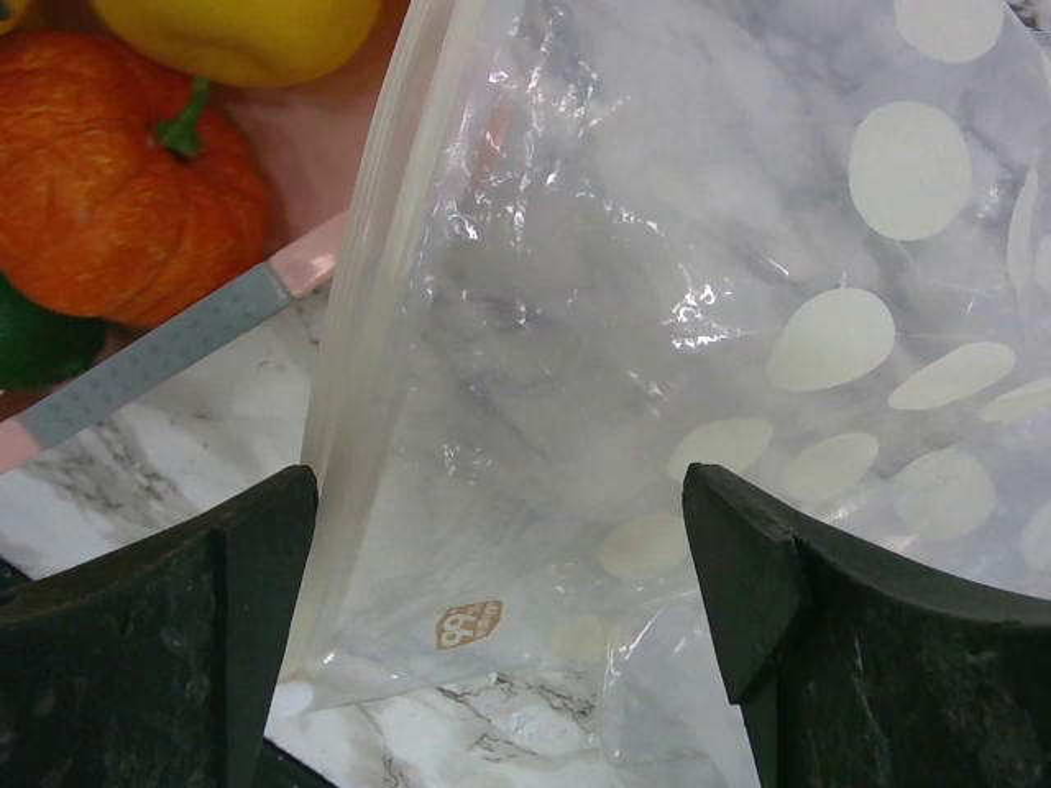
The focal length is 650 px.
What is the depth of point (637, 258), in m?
0.23
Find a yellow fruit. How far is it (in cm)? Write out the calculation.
Pixel: (232, 41)
Edge pixels: (128, 43), (362, 43)
Apparent size = 362 − 128 = 234 px
True size ≈ 5.8 cm
Depth = focal length × true size / apparent size = 650 × 5.8 / 234 = 16.1 cm
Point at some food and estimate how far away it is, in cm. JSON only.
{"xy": [45, 345], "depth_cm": 19.6}
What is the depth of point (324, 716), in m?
0.29
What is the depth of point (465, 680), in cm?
28.3
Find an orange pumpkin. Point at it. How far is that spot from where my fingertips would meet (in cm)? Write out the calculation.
Where the fingertips would meet: pixel (498, 476), depth ≈ 14.9 cm
Orange pumpkin: pixel (122, 229), depth ≈ 15.7 cm
Ahead = object depth − fingertip depth = 15.7 − 14.9 = 0.8 cm
Right of the fingertips ≈ -9.3 cm
Down from the fingertips ≈ -5.9 cm
Distance = √(ahead² + right² + down²) = √(0.8² + (-9.3)² + (-5.9)²) = 11.0 cm
